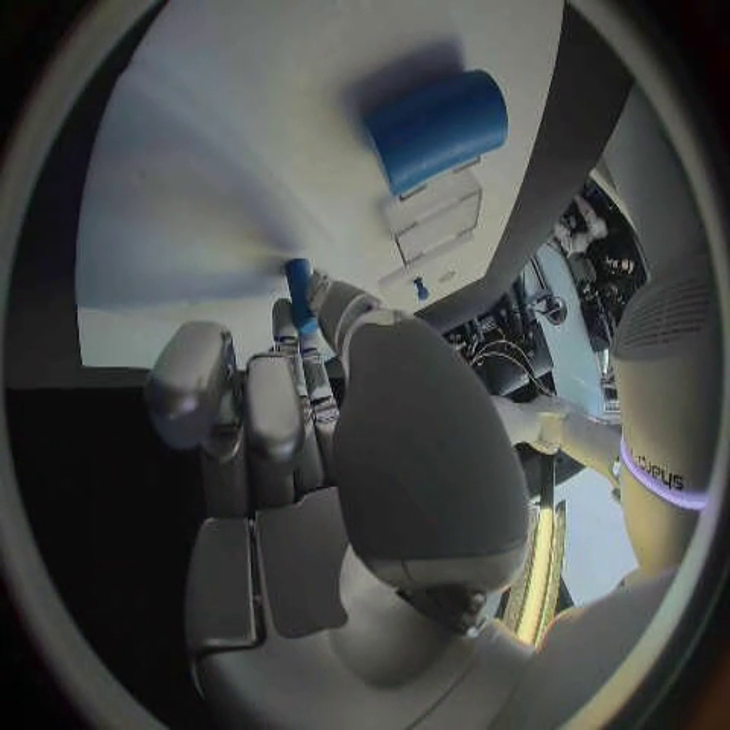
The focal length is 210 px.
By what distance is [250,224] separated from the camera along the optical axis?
9.6 cm

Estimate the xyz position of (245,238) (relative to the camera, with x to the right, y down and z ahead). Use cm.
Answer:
(-6.9, -6.0, 10.2)

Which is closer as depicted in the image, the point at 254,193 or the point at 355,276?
the point at 254,193

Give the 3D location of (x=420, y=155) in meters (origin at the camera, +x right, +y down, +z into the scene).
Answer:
(0.024, -0.067, 0.064)

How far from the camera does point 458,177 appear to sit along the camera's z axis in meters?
0.096

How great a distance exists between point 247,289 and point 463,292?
36.3 centimetres

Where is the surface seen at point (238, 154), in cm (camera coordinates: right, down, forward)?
(-5.3, -7.3, 6.1)

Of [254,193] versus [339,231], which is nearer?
[254,193]

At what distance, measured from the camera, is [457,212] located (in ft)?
0.391

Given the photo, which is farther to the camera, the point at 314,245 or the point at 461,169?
the point at 314,245

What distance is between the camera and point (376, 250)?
0.164 metres

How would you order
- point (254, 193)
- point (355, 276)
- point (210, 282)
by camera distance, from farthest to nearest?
point (355, 276) → point (210, 282) → point (254, 193)

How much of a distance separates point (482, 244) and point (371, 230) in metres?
0.159

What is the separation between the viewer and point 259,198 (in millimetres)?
85

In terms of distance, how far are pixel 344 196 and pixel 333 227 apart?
0.071 feet

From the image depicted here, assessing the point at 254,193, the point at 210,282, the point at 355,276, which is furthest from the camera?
the point at 355,276

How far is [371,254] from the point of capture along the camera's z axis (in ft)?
0.549

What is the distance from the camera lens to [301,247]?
0.426ft

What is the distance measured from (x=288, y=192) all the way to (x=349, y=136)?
0.127 feet

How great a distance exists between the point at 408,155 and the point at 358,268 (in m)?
0.117

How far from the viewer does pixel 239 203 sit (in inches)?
3.20

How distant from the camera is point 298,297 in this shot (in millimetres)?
120

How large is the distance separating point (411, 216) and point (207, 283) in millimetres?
143
